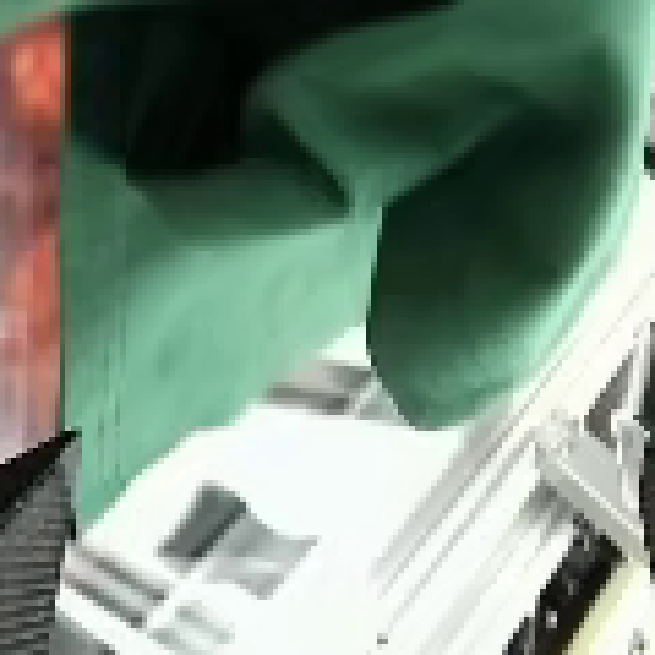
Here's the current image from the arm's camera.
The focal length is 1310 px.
How far is the surface at x=128, y=499 from where the picture was taken? Report lengths in centimetres. Reply in plain English. The depth of the surface at x=128, y=499 is 40.2 cm.
The surface at x=106, y=608 closer than 20 cm to the lens? (Y/N) N.
Could you estimate how far the surface at x=84, y=95 is from the camera? Report lengths in centimetres. Reply in plain English. The picture puts the surface at x=84, y=95 at a depth of 30.4 cm.
Is the surface at x=406, y=521 more remote from the camera than the surface at x=100, y=559? (Y/N) Y.
If I drew a straight line from the surface at x=106, y=608 to the surface at x=100, y=559, how long would it be? Report lengths in centimetres. Reply in plain English. The actual distance between the surface at x=106, y=608 and the surface at x=100, y=559 is close to 2.4 cm.
